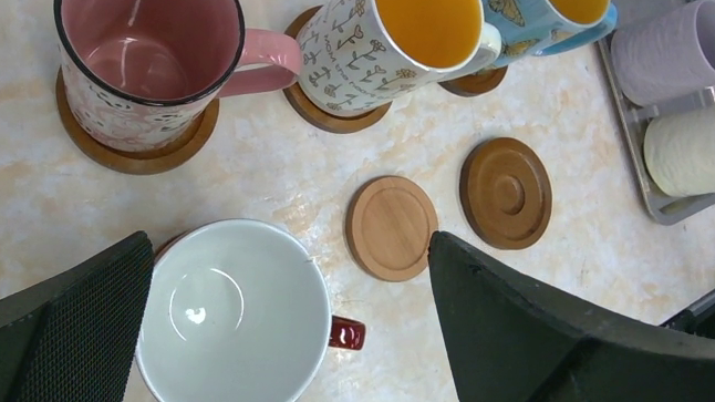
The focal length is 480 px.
(1) Tell the distance of the fingers tips to the patterned mug at pixel (417, 16). [millimeters] Reply in plain English.
Solution: Looks like 244 mm.
(2) Test item: indicate whether the pink mug at pixel (156, 39) is located left or right of the gripper. Reply in plain English.
Solution: Left.
(3) How much approach distance remains between the fingertips and the pink mug at pixel (156, 39) in millimeters? Reply in plain English.
Solution: Roughly 204 mm ahead of the tips.
